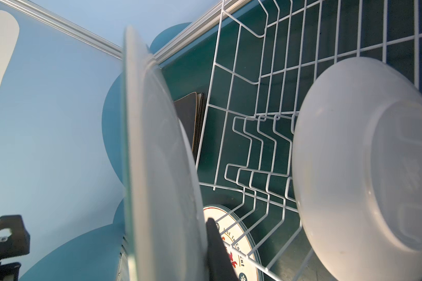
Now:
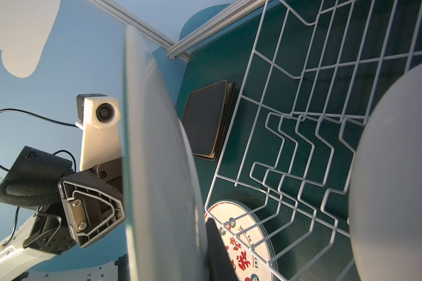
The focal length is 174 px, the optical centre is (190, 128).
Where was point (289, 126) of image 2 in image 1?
[252, 126]
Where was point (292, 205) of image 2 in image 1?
[265, 198]
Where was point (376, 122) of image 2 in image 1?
[304, 113]
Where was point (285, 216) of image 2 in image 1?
[261, 210]
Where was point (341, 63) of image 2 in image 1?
[288, 67]
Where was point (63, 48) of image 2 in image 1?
[25, 75]
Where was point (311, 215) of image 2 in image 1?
[282, 204]
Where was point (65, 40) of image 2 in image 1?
[27, 66]
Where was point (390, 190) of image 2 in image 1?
[319, 166]
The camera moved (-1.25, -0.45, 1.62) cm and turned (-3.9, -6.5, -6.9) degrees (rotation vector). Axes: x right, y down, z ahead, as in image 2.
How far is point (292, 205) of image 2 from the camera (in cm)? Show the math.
In image 1: (265, 198)
Lens distortion: small, but non-square pixels can throw off triangulation
Depth: about 29.7 cm
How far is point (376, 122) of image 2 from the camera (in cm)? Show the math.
In image 1: (304, 113)
Lens distortion: small
Corrected for the turn = (304, 113) rotated by (3.9, 6.5, 6.9) degrees = (337, 116)
Disparity in x = 337 - 376 = -39 px
Pixels from centre = 337 - 190 = 147 px
Depth = (focal length * move right - pixels from centre * move ahead) / disparity = (174 * (-1.25) - 147 * 1.62) / (-39) = (-217.5 - 238.14) / (-39) = -455.64 / (-39) = 11.7 cm
